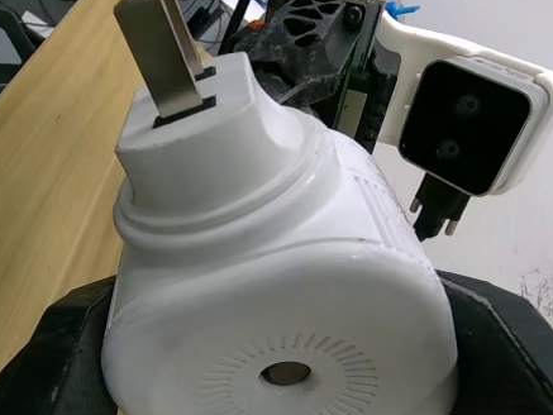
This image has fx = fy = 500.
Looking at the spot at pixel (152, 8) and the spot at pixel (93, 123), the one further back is the spot at pixel (93, 123).
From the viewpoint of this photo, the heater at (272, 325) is 7.3 cm away.
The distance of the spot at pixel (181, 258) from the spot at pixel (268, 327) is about 1.6 cm.
